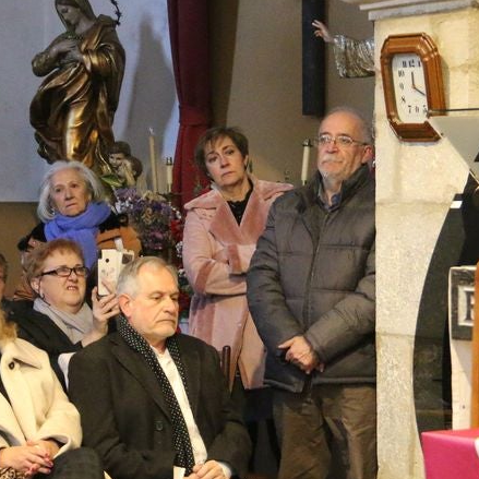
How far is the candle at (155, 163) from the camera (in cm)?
804.7
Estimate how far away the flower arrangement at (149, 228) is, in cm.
671.5
